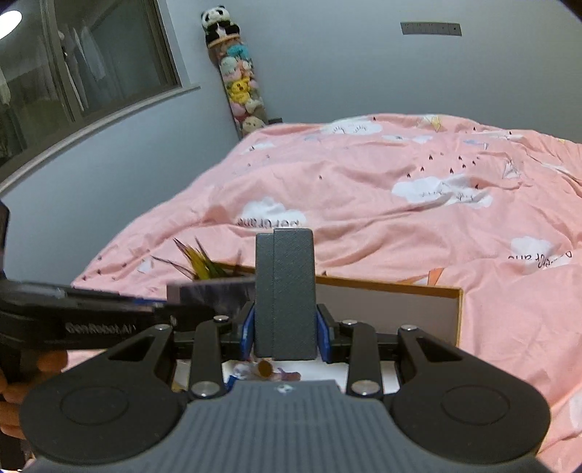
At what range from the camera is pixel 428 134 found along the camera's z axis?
77.3cm

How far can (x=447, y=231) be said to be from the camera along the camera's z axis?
0.392 metres

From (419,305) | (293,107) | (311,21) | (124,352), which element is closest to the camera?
(124,352)

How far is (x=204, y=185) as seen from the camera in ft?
2.768

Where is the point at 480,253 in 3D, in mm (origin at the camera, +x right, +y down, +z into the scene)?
(310, 14, 356)

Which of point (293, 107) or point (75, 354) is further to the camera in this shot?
point (293, 107)

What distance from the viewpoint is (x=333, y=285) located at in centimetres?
25.3

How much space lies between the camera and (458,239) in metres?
0.381

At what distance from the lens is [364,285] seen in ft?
0.764

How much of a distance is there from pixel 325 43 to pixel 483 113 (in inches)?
48.74

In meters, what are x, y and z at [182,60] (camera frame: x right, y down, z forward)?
(-0.757, -1.337, 1.547)

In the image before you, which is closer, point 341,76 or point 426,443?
point 426,443

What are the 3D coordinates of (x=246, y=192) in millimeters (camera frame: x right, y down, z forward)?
(-88, -114, 581)

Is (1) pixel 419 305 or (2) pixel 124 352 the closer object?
(2) pixel 124 352

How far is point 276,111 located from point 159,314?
2.246 meters

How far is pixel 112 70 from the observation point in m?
1.188

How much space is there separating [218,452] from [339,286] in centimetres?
22.1

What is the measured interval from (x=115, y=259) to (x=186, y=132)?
4.719 ft

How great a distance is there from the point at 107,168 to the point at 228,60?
1.229 m

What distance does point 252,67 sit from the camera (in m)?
1.838

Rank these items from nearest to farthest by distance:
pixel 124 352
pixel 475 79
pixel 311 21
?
pixel 124 352
pixel 475 79
pixel 311 21

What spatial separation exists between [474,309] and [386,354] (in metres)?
0.270

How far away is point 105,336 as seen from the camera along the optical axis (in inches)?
3.88
